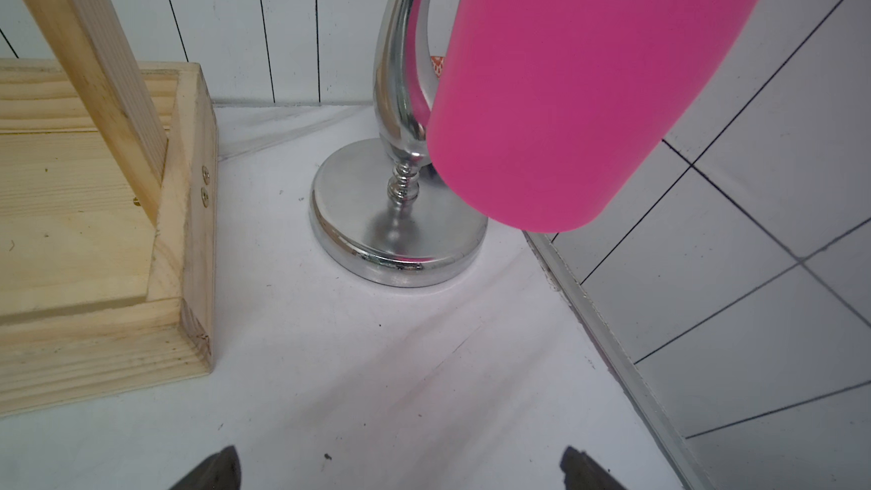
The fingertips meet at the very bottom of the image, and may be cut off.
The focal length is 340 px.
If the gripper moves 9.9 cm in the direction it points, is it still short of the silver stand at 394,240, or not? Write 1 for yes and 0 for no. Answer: 1
